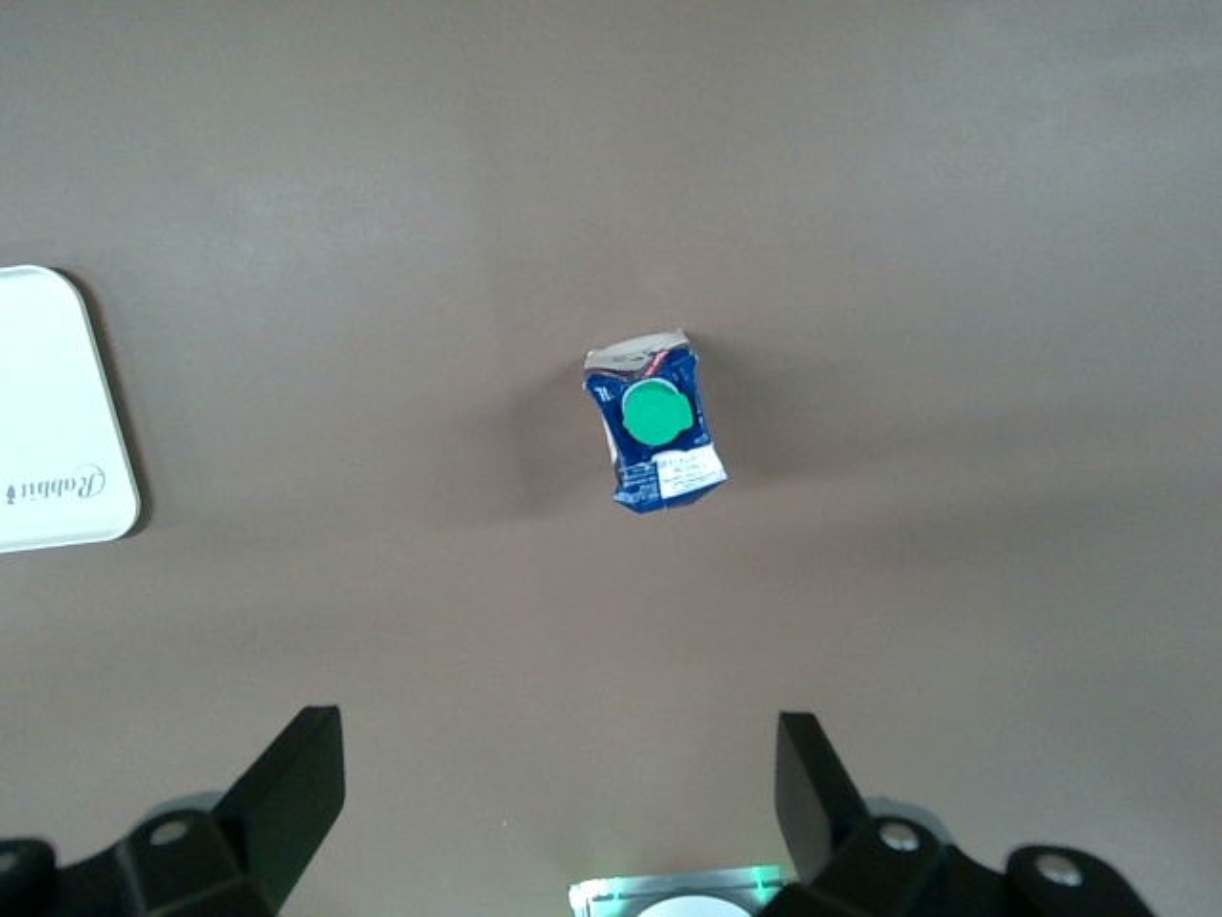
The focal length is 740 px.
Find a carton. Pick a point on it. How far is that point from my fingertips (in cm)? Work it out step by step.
Where the fingertips would meet: pixel (567, 730), depth ≈ 16.4 cm
Carton: pixel (653, 426), depth ≈ 37.6 cm
Ahead = object depth - fingertip depth = 37.6 - 16.4 = 21.2 cm
Right of the fingertips ≈ 3.0 cm
Down from the fingertips ≈ -7.7 cm
Total distance = sqrt(ahead^2 + right^2 + down^2) = sqrt(21.2^2 + 3.0^2 + (-7.7)^2) = 22.8 cm
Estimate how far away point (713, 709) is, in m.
0.64
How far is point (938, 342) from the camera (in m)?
0.56
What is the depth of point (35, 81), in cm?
53.0
